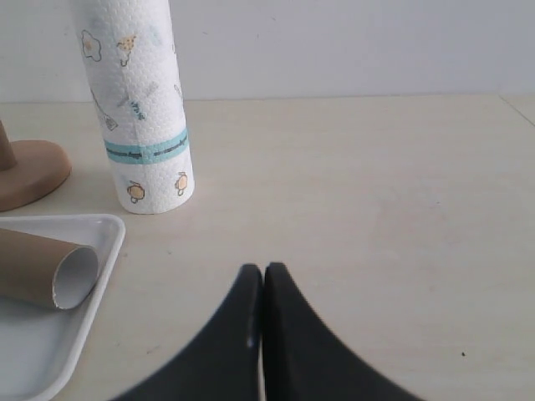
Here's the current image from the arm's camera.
**Question:** How far is the roll at [125, 35] from the tool's pointing line, up or down, in the wrist camera image (millimetres)? Roughly is fine. Return JSON. Positive means down.
**Answer:** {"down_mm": -67}

